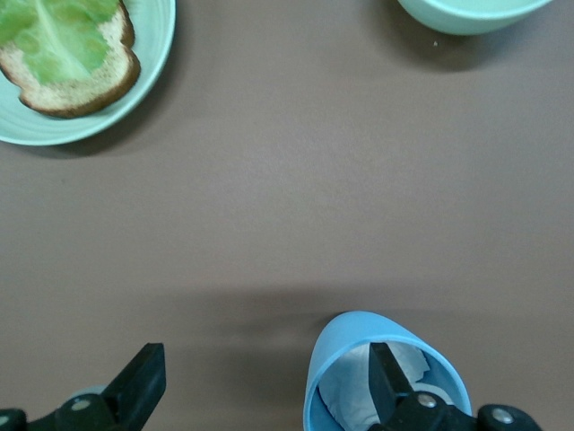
Move the jaws to point at the pale green plate at (24, 126): how far each way? Report lengths in millimeters.
193 millimeters left and 124 millimeters up, then it's aligned.

What is the distance that the fingertips are from the pale green bowl at (453, 17)? Report lengths in millimeters.
It's 222 millimeters.

Along the tool's pointing axis, how far past the tip is the pale green plate at (24, 126)? Report lengths in millimeters.
The pale green plate at (24, 126) is 111 millimeters ahead.

